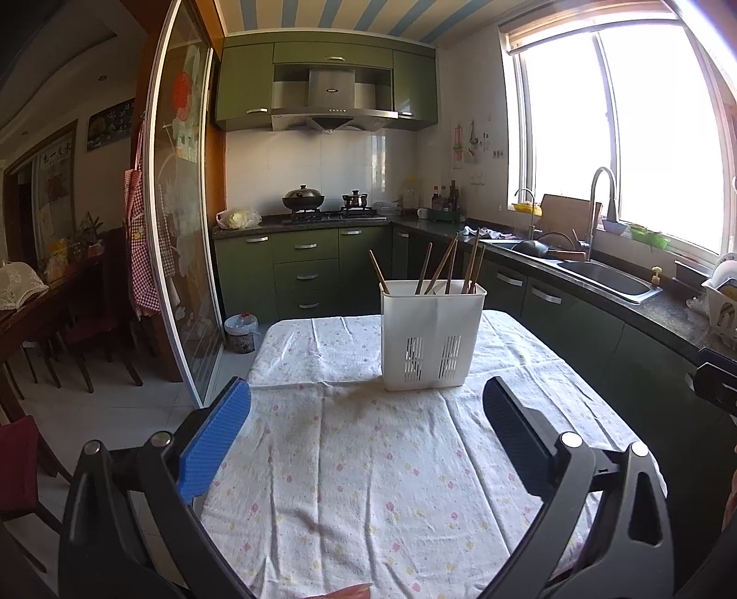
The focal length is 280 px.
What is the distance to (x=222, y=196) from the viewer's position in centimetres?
199.0

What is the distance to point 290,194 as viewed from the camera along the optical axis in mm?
1938

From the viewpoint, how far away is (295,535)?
19.8 cm

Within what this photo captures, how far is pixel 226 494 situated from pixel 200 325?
1.395 meters

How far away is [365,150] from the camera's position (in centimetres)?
227.4

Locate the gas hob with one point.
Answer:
(332, 214)

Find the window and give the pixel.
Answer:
(621, 138)

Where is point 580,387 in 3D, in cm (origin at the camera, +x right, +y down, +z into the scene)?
(37.7, 15.1, 37.8)

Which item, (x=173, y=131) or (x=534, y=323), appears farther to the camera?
(x=173, y=131)

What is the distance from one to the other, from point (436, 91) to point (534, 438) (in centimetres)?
260.1

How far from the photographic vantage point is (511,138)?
141.0 centimetres

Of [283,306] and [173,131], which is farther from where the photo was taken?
[283,306]

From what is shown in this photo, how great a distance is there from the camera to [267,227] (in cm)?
180.7

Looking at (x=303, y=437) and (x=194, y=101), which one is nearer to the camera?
(x=303, y=437)

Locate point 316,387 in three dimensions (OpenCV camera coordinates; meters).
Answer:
(-0.077, 0.133, 0.423)

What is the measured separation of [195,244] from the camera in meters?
1.403

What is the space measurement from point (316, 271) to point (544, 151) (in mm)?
1736

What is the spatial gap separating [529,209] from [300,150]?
1.827 m

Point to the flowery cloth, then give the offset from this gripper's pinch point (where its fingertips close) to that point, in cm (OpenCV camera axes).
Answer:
(368, 460), offset (0.3, 15.0, 16.5)

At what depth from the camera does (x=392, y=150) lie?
234.4 cm

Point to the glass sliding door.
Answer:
(184, 207)
